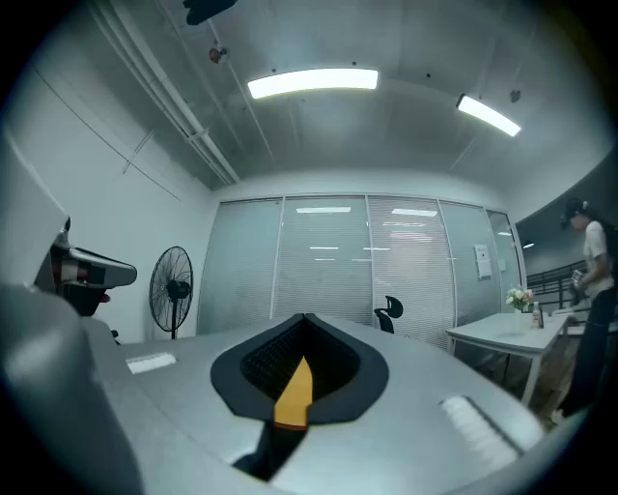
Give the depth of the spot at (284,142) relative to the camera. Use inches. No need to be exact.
84 in
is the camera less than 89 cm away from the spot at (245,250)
no
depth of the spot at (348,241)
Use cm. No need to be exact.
159 cm
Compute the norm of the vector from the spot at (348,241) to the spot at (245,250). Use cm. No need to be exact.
123 cm
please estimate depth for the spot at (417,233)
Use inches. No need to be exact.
59 in
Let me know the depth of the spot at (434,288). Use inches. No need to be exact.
52 in
